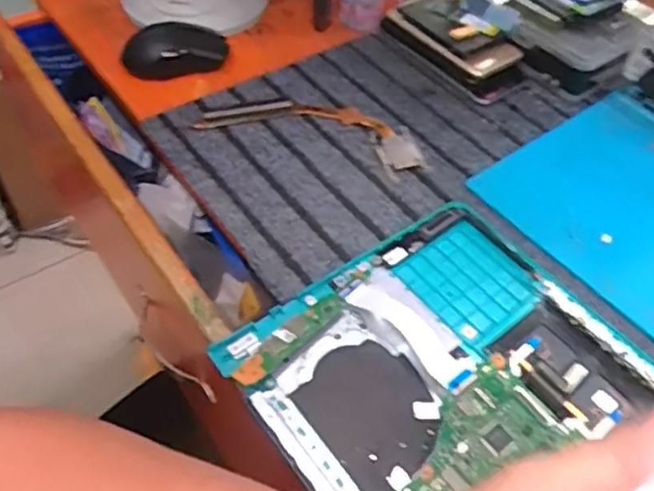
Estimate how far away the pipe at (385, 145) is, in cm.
58.9
